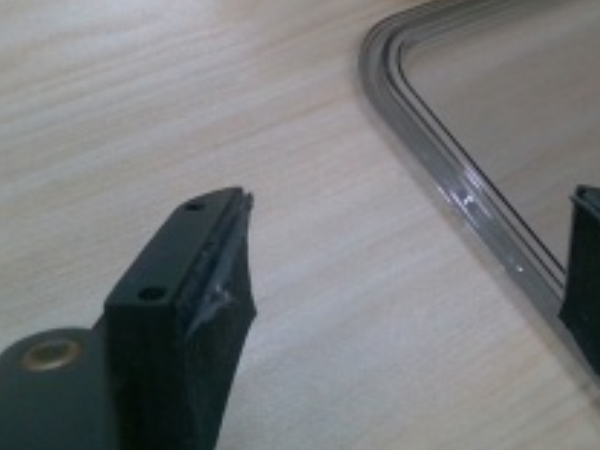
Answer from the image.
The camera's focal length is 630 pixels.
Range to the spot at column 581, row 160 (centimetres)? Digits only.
19.5
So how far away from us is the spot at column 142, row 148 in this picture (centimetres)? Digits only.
17.4
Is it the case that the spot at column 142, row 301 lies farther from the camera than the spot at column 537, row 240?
no
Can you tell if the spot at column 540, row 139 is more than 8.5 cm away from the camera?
yes
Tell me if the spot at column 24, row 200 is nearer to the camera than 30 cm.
yes
